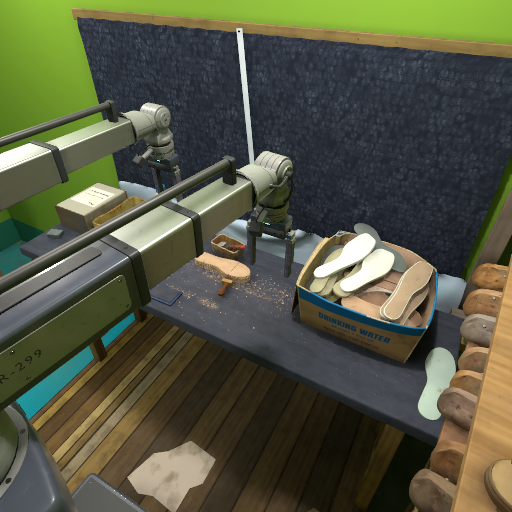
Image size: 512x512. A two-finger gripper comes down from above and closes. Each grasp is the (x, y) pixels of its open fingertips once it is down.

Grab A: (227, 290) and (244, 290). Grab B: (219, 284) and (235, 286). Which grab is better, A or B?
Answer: B

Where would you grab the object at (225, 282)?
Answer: [[216, 285], [237, 288]]

